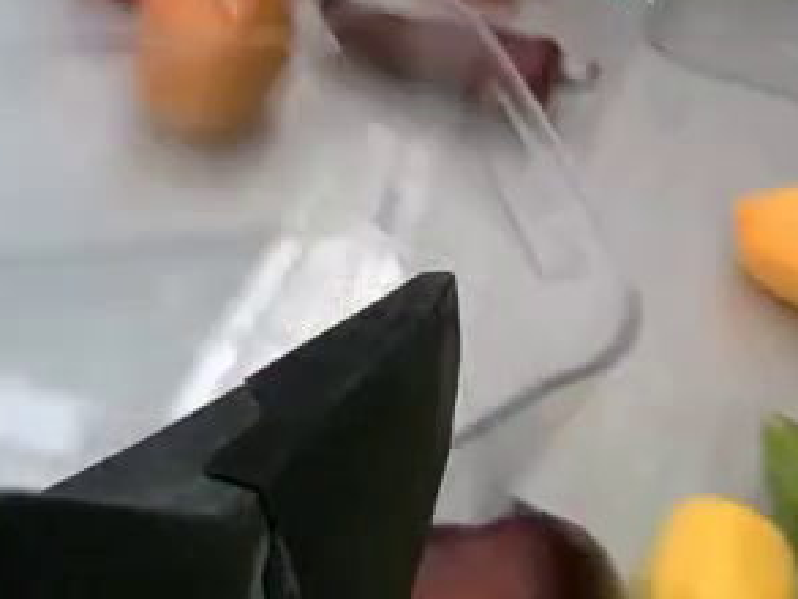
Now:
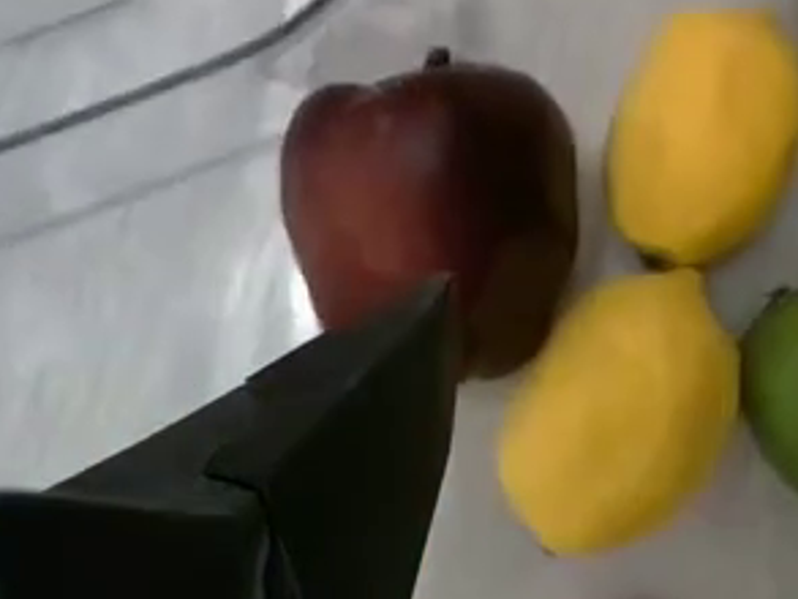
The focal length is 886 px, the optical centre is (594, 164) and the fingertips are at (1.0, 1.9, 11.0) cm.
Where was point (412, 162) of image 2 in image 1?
[514, 580]
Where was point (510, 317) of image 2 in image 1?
out of view
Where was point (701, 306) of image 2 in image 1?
out of view
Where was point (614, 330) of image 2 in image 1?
out of view
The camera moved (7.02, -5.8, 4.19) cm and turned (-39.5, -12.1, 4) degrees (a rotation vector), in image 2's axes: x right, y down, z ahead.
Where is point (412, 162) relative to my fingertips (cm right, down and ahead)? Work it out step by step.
In image 1: (514, 580)
Lens distortion: small
Without the rotation = (514, 580) rotated by (39.5, 12.1, -4) degrees = (715, -66)
Disparity in x = 715 − 412 = 303 px
Pixels from centre = 715 − 594 = 121 px
Depth = (focal length × move right − pixels from centre × move ahead) ÷ disparity = (886 × 7.02 − 121 × 4.19) ÷ 303 = (6219.72 − 506.99) ÷ 303 = 5712.73 ÷ 303 = 18.9 cm
Right of the camera = (x − centre x) × depth ÷ focal length = (412 − 594) × 18.9 ÷ 886 = -3.9 cm
Down from the camera = (y − centre y) × depth ÷ focal length = (162 − 164) × 18.9 ÷ 886 = 0.0 cm
Offset = (right, down, depth) − fingertips = (-3.9, 0.0, 18.9) − (1.0, 1.9, 11.0) = (-4.9, -1.9, 7.9) cm
If I closed now, would that point be between the fingertips? no
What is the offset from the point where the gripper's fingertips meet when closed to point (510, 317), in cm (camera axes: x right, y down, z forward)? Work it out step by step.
In image 1: out of view, so can't triangulate
Depth by eye ≈ 20.2 cm
Right of the camera = (x − centre x) × depth ÷ focal length = (510 − 594) × 20.2 ÷ 886 = -1.9 cm
Down from the camera = (y − centre y) × depth ÷ focal length = (317 − 164) × 20.2 ÷ 886 = 3.5 cm
Offset = (right, down, depth) − fingertips = (-1.9, 3.5, 20.2) − (1.0, 1.9, 11.0) = (-2.9, 1.6, 9.2) cm
If I closed now, would that point be between the fingertips? no
